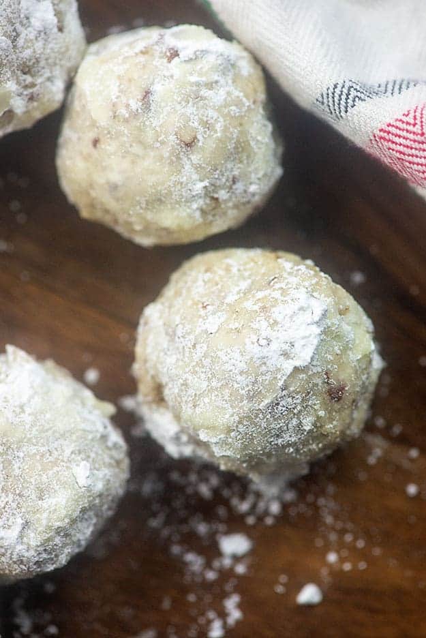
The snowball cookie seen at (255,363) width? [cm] About 3.7 cm
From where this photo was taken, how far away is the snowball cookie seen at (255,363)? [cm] About 15.6 cm
